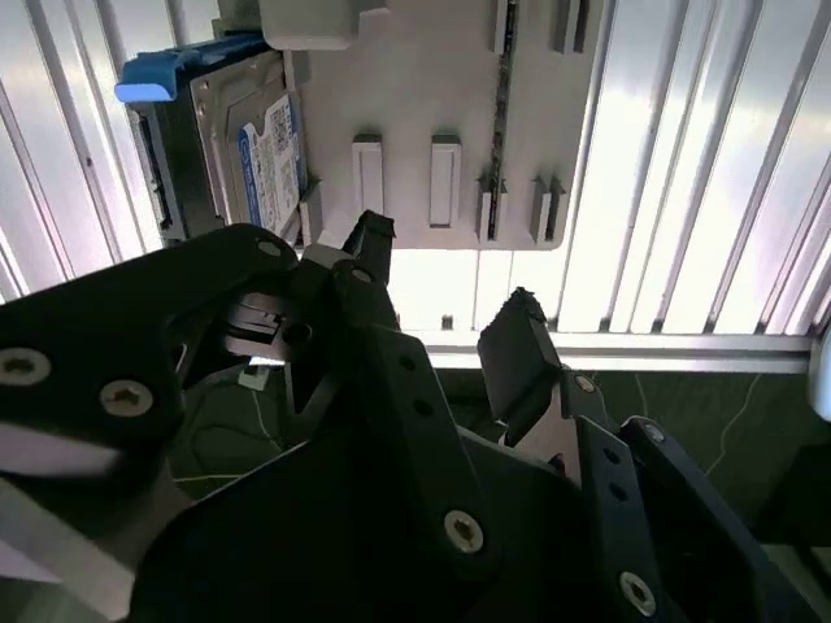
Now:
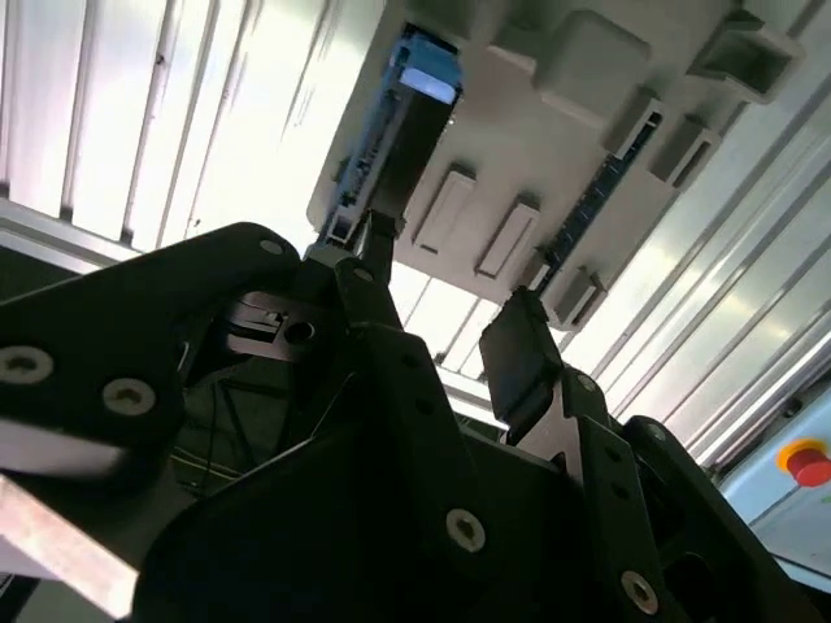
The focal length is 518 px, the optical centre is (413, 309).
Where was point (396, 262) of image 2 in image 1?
hidden
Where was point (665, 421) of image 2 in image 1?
[724, 300]
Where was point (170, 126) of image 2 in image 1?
[120, 214]
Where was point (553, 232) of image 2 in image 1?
[488, 156]
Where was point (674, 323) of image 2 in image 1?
[676, 193]
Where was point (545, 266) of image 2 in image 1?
[487, 194]
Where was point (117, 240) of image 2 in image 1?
hidden
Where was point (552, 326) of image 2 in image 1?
[540, 249]
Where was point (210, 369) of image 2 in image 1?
on the gripper
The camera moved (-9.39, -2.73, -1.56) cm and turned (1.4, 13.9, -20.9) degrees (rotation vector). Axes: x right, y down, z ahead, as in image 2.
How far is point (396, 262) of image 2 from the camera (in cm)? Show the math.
Match in image 1: hidden, so can't triangulate
Depth by eye ≈ 36.1 cm
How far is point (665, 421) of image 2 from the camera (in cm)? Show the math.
Match in image 1: (724, 300)
Lens distortion: small
Without the rotation = (724, 300) rotated by (-1.4, -13.9, 20.9) degrees = (558, 392)
Parallax in x = 558 - 665 = -107 px
Pixels from centre = 558 - 413 = 145 px
Depth = (focal length * move right - pixels from centre * move ahead) / parallax = (518 * (-9.39) - 145 * (-1.56)) / (-107) = (-4864.02 - (-226.2)) / (-107) = -4637.82 / (-107) = 43.3 cm
